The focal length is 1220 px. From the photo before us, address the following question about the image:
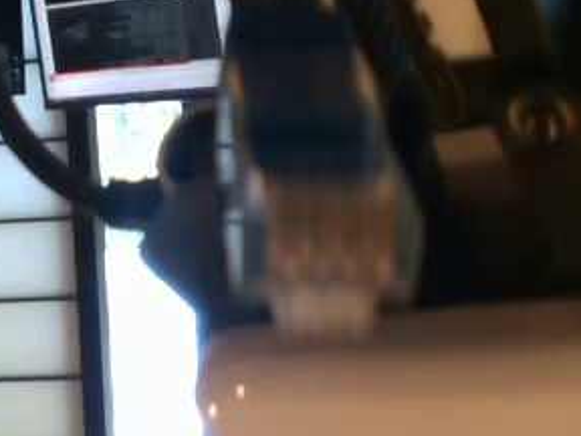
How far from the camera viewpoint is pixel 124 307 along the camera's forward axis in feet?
8.51

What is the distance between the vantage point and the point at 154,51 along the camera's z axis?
7.311ft

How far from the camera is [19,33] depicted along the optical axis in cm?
250.7

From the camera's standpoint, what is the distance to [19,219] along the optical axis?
8.832 feet

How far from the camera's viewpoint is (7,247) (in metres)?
2.73

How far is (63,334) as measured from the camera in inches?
105.58

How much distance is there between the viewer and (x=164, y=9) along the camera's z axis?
2184mm

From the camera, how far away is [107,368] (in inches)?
102.89
